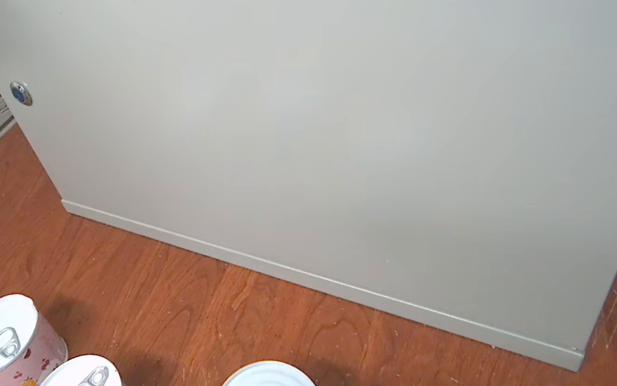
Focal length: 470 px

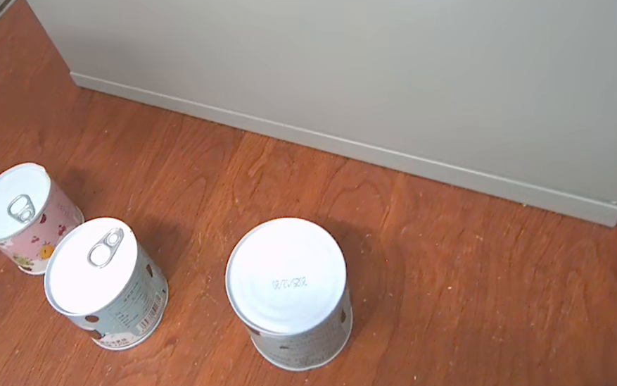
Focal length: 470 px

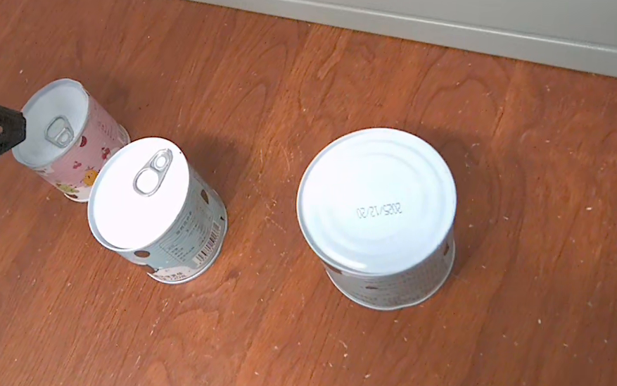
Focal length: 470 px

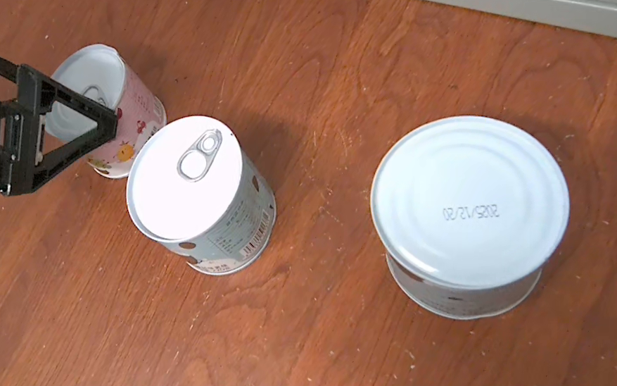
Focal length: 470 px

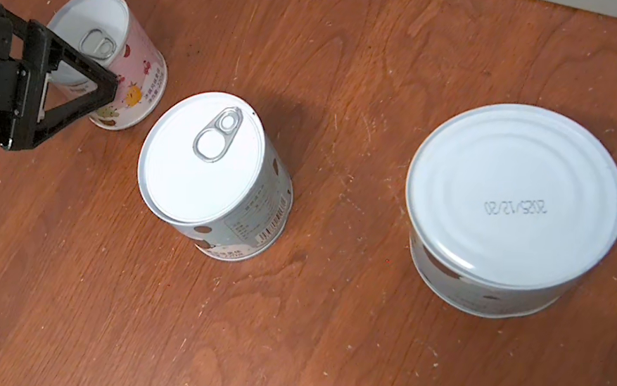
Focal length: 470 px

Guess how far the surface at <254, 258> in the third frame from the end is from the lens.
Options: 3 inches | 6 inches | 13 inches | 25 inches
13 inches

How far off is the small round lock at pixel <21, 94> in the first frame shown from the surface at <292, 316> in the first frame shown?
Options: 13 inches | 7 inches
13 inches

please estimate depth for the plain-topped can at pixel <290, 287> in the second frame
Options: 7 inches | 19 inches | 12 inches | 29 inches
12 inches

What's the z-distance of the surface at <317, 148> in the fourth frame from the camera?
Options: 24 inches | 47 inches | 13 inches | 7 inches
13 inches

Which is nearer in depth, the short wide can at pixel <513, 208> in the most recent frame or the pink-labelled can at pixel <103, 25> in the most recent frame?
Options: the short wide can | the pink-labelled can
the short wide can

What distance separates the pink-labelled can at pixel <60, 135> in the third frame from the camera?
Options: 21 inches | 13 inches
13 inches

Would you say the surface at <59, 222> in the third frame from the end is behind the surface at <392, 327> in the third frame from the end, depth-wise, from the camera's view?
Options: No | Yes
Yes

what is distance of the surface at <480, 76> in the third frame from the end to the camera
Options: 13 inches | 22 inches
13 inches

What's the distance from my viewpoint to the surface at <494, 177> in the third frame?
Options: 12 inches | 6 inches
12 inches

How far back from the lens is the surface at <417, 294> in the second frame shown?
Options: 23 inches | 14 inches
14 inches

